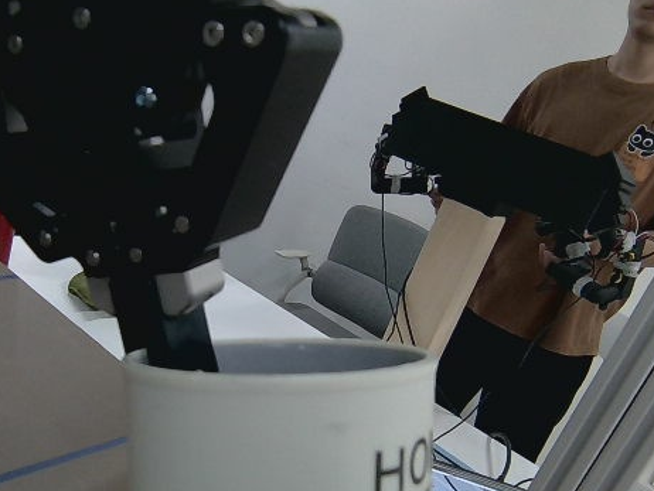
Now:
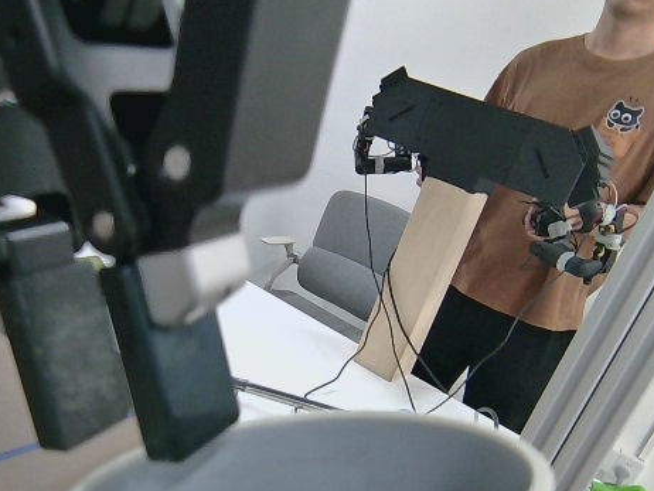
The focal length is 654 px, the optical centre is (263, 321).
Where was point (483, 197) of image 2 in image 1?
[501, 220]
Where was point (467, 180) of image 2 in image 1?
[486, 203]
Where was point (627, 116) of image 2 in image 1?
[649, 141]
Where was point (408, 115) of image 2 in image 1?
[427, 135]
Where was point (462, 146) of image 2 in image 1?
[481, 169]
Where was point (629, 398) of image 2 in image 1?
[647, 441]
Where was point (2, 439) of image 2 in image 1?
[11, 456]
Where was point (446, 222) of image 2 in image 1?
[463, 245]
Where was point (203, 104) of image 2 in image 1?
moved
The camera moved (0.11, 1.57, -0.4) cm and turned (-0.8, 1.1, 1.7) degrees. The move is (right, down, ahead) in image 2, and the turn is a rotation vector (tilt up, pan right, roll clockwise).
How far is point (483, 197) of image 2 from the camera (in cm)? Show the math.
Same point in image 1: (501, 220)
Lens distortion: small
Corrected for the turn = (501, 220) rotated by (0.8, -1.1, -1.7) degrees = (484, 205)
Parallax in y = 205 - 197 = 8 px, too small to triangulate
Depth ≈ 120.8 cm
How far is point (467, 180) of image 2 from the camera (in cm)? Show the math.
Same point in image 1: (486, 203)
Lens distortion: small
Corrected for the turn = (486, 203) rotated by (0.8, -1.1, -1.7) degrees = (469, 188)
Parallax in y = 188 - 180 = 8 px, too small to triangulate
Depth ≈ 115.3 cm
